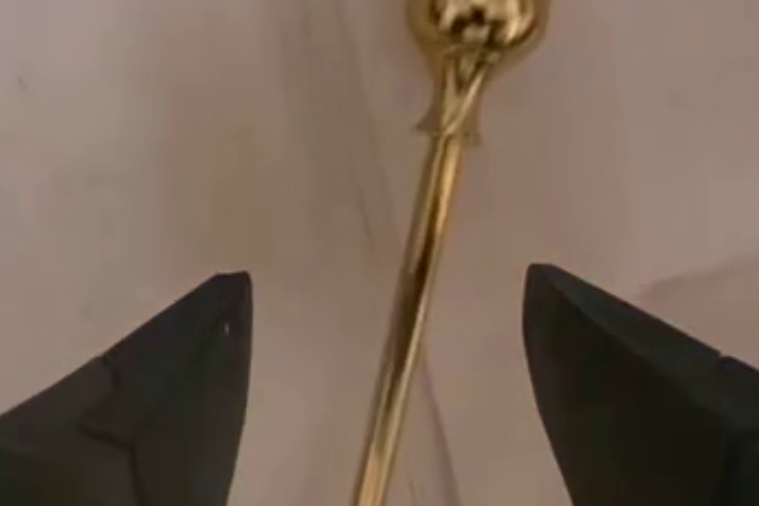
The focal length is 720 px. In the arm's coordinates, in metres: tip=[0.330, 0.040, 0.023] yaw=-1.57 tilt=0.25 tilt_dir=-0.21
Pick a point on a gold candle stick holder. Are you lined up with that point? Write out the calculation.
Gold candle stick holder: pixel (430, 214)
Where the gripper would land: (371, 246)
Offset right in the picture ≈ 0.010 m
Offset up in the picture ≈ 0.007 m
Picture right, in the arm's axes = (cos(yaw), sin(yaw)) = (cos(-1.57), sin(-1.57)) = (0.001, -1.000)
Picture up, in the arm's axes = (-sin(yaw), cos(yaw)) = (1.000, 0.001)
Move = offset right · picture right + offset up · picture up = 0.010 · (0.001, -1.000) + 0.007 · (1.000, 0.001) = (0.007, -0.010) m
Target = tip + move = (0.330, 0.040) + (0.007, -0.010) = (0.337, 0.030) m
Length of the move = √(0.007² + (-0.010)²) = 0.012 m
Lined up (within 0.02 m)? 0.012 < 0.02, so yes
